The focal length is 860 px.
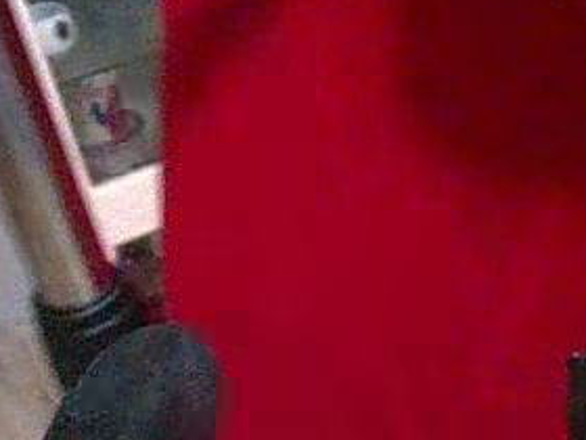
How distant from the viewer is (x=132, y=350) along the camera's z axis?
94 millimetres

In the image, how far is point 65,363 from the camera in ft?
0.784

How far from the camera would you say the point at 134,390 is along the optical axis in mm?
83

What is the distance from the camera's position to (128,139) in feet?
2.615

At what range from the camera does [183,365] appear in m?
0.092
